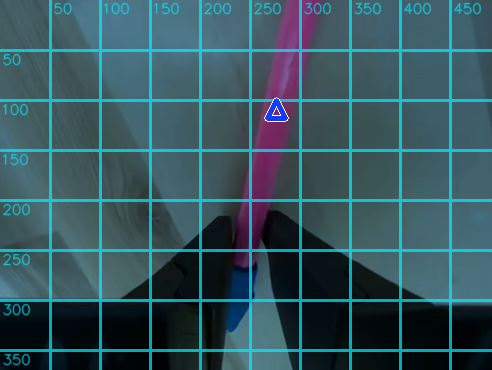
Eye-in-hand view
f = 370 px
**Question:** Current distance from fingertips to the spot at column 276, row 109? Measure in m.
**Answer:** 0.045 m

